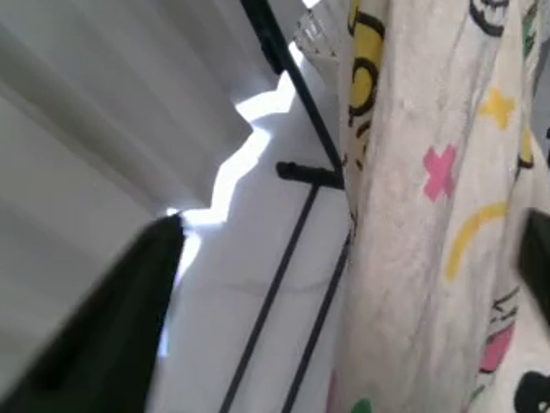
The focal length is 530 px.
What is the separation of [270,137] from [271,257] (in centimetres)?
35.9

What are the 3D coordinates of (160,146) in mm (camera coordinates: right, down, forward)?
(-267, -139, 1282)

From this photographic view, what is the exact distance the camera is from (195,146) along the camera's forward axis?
4.498 feet

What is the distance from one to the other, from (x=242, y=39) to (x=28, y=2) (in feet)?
1.944

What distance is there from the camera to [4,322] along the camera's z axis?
104.2cm

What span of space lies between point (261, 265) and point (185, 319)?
0.227 meters

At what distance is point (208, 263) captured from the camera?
1.352 meters

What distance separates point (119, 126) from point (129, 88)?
83mm

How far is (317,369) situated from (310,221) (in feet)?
1.234

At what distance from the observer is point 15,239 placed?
1.036 meters

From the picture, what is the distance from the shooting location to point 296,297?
1240 mm

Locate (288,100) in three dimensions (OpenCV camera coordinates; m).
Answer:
(0.039, -0.297, 1.526)

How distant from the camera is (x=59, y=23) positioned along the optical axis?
1.022 metres

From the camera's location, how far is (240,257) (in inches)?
52.77

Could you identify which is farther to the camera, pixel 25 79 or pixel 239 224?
pixel 239 224

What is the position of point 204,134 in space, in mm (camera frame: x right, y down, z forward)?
(-178, -181, 1390)

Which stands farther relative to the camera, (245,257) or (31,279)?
(245,257)

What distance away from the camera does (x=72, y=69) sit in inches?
41.82

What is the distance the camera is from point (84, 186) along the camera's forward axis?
1140 mm

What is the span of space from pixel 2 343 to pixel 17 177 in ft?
1.068
